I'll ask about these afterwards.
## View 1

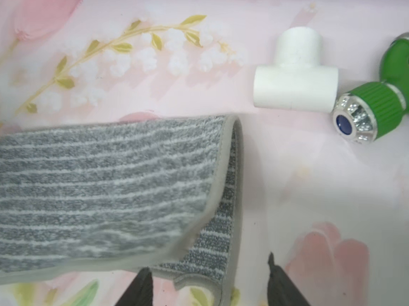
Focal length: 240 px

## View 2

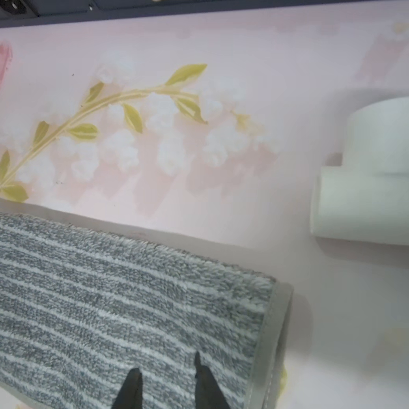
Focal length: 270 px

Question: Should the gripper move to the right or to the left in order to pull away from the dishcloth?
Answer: right

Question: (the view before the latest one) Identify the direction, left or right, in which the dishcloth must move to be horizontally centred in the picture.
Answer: right

